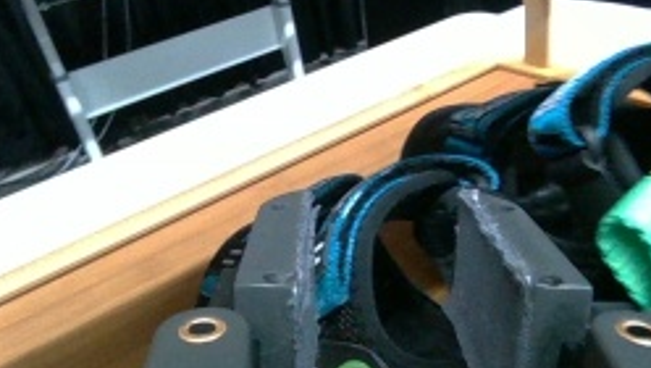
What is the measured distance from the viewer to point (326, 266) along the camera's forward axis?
0.109 m

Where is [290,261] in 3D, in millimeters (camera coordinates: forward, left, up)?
(79, 5, -11)

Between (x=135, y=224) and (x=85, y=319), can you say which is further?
(x=135, y=224)

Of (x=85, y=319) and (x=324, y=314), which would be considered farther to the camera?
(x=85, y=319)

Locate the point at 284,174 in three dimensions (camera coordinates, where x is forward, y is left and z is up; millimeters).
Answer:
(333, 23, 5)

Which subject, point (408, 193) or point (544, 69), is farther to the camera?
point (544, 69)

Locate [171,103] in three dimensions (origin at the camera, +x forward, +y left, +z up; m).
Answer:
(2.178, 0.582, 0.303)

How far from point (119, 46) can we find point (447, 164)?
2080 millimetres

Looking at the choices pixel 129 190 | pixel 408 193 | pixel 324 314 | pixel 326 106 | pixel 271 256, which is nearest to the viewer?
pixel 271 256

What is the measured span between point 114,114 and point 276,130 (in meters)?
1.827

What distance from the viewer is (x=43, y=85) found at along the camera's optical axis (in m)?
2.043

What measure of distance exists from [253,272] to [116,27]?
2125 millimetres

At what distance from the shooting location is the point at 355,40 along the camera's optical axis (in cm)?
242.9

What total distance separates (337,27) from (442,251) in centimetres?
236.0

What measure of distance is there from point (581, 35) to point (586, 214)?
36.9cm

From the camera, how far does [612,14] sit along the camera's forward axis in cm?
47.1

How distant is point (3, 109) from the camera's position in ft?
6.605

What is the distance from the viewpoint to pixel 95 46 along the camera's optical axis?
6.507 feet

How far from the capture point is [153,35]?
6.817 ft

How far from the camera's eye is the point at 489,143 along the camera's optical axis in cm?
17.6

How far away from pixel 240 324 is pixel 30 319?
23.4 centimetres

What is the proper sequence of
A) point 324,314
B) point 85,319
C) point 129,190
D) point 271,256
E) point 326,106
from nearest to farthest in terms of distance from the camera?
point 271,256 < point 324,314 < point 85,319 < point 129,190 < point 326,106

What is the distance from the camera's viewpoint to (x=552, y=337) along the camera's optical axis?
73 millimetres
